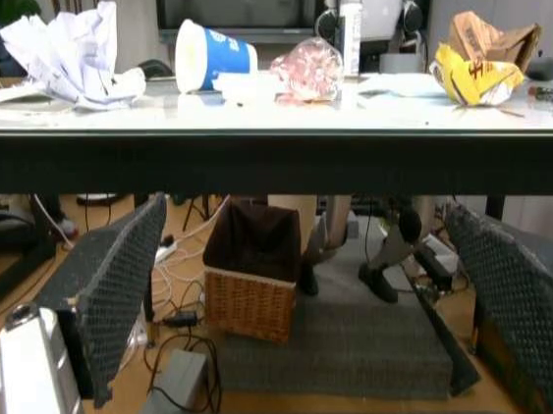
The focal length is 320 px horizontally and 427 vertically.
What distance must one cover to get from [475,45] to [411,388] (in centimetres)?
84.5

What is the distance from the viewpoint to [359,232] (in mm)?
1780

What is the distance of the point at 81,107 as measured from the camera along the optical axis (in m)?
0.34

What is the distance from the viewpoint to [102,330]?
0.08 metres

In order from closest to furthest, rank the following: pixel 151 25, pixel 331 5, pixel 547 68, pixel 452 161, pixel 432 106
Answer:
1. pixel 452 161
2. pixel 432 106
3. pixel 547 68
4. pixel 331 5
5. pixel 151 25

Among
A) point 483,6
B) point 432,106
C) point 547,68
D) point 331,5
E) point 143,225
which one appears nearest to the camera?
point 143,225

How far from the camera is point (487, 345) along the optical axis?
118.2 centimetres

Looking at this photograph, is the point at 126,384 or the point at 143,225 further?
the point at 126,384

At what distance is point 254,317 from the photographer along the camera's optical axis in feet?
3.55

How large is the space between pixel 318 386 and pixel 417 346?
0.35 meters

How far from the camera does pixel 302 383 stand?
107.0 centimetres

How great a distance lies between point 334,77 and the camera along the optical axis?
0.38 meters

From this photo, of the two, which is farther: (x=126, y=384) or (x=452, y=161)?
(x=126, y=384)

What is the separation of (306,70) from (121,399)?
1061 mm

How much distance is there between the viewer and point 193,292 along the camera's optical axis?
1.52 metres

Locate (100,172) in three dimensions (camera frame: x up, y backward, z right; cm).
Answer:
(2.3, -27.0, -15.2)

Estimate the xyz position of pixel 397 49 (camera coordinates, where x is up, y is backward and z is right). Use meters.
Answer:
(0.413, -1.109, 0.421)

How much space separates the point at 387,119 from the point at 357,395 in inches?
37.89

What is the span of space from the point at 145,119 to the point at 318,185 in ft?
0.54

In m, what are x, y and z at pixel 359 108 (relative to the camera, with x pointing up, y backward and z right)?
(0.079, -0.339, 0.088)

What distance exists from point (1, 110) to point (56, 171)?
0.13 m

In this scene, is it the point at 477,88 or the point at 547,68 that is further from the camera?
the point at 547,68

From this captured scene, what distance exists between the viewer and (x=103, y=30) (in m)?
0.30
